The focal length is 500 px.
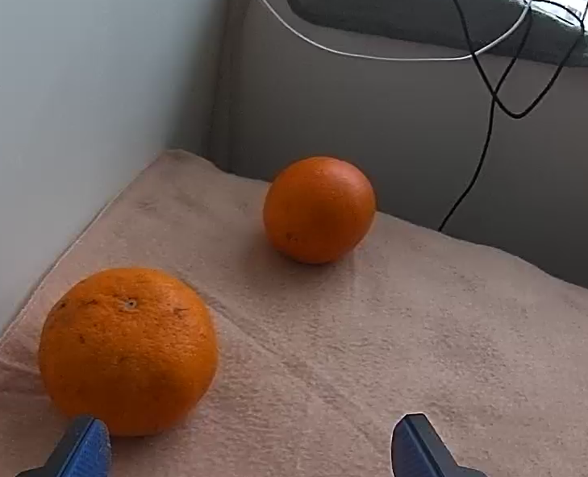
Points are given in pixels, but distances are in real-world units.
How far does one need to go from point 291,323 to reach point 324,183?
0.08m

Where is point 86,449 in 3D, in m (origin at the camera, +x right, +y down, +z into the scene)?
(-0.044, 0.044, 0.091)

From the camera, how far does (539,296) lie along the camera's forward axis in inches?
13.16

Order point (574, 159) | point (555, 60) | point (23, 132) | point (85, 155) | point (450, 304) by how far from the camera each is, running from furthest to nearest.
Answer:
point (574, 159) > point (555, 60) > point (450, 304) > point (85, 155) > point (23, 132)

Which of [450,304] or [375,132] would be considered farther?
[375,132]

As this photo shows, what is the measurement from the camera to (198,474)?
17.5 centimetres

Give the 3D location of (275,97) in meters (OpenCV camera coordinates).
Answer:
(-0.017, -0.142, 0.487)

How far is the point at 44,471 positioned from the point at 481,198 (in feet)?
1.59

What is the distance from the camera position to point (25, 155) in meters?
0.19

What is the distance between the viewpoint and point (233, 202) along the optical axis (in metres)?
0.34

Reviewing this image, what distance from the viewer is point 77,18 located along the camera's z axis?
0.20 meters

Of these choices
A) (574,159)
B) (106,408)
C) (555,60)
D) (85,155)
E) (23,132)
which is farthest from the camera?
(574,159)

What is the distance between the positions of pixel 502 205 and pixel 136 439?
17.09 inches

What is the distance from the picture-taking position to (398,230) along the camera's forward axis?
0.36 m

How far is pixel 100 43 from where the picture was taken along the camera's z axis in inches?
8.89

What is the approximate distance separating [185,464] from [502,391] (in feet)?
0.58

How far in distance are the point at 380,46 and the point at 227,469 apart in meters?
0.39

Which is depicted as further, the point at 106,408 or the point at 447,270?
the point at 447,270

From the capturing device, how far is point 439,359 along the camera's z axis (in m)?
0.26

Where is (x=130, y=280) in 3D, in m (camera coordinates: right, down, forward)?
(-0.063, 0.016, 0.184)

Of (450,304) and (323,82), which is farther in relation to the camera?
(323,82)

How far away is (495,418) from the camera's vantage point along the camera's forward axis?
9.23 inches

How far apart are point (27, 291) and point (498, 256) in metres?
0.33
